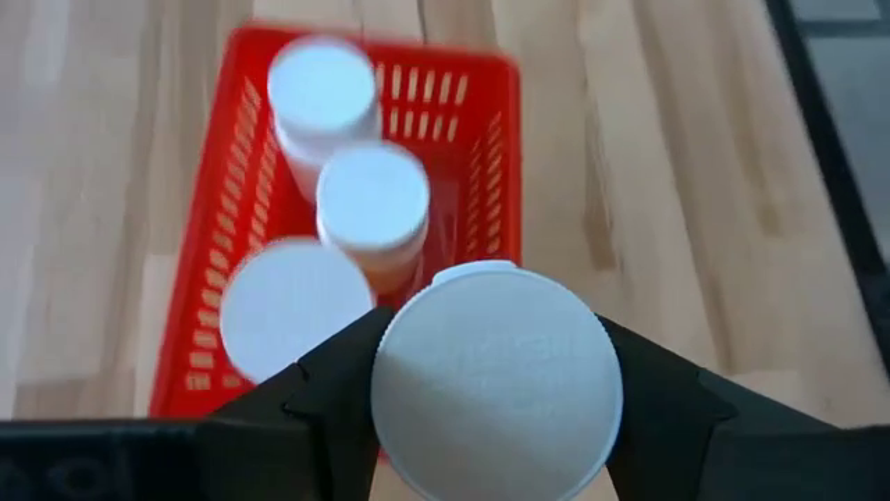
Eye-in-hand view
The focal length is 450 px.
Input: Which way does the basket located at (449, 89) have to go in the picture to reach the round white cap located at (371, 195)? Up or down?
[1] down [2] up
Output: [1] down
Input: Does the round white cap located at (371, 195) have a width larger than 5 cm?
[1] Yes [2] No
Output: [2] No
